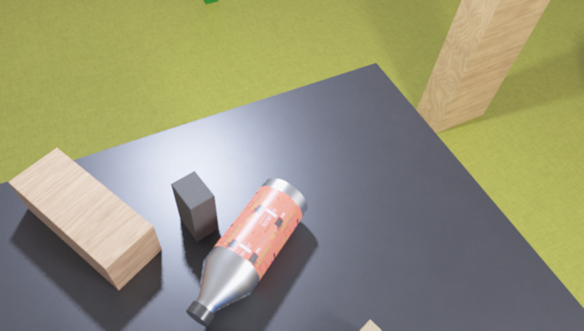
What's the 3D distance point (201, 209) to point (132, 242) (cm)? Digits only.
8.7

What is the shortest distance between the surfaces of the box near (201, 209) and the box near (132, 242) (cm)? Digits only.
4.2

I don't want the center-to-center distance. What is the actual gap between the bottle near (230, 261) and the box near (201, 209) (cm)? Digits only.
2.4

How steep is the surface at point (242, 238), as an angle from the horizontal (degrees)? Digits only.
6

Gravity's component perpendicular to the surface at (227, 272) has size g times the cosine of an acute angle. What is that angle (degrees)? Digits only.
30

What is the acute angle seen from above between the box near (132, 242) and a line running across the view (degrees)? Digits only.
38

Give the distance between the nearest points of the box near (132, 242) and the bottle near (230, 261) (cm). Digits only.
6.8

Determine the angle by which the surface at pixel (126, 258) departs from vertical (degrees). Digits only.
0

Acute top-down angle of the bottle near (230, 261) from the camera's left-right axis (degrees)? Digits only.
59

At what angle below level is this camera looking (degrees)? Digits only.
54

